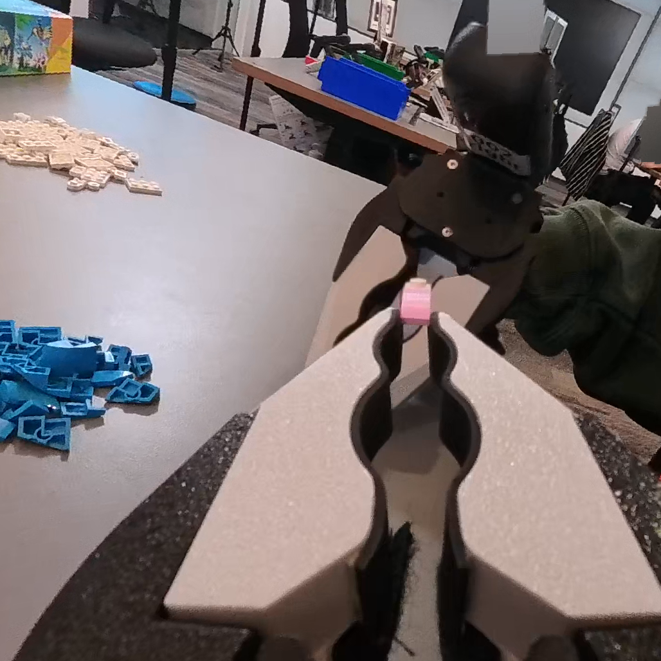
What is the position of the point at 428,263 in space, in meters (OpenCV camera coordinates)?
(0.076, -0.047, 0.374)

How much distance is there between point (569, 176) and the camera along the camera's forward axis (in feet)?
12.029

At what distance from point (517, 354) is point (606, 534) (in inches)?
34.19

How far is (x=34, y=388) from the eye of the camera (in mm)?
230

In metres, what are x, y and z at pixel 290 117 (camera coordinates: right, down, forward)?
(-0.160, -1.082, 2.834)

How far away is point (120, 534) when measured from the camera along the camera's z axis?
77 mm

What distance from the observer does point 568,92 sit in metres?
4.618

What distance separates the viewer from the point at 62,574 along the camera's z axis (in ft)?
0.563

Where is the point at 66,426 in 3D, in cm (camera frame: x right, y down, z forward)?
(-9.8, 3.9, 21.8)

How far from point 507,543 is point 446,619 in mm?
141

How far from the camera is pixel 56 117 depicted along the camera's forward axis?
564 millimetres

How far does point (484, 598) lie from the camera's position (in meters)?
0.065

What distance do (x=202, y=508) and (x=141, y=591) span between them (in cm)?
1.4

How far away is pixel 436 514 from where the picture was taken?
0.747ft

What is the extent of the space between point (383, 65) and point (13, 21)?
6.665 ft

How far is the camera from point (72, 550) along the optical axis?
0.179 meters
